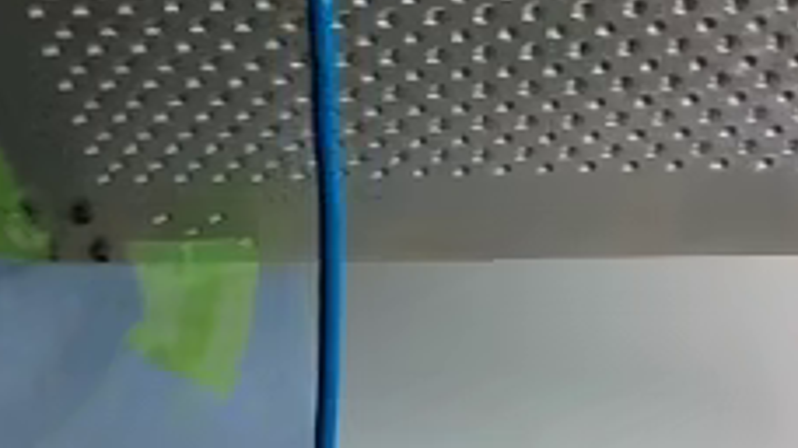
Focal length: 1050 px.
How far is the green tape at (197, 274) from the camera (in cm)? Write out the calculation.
Real size ≈ 7.6 cm
Edges: (194, 243), (194, 379)
Size in the image = 379 − 243 = 136 px
Distance from the camera = focal length × real size ÷ size in the image = 1050 × 7.6 ÷ 136 = 58.7 cm
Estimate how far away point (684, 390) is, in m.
0.80
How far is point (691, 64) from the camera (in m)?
0.46
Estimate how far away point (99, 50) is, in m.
0.47
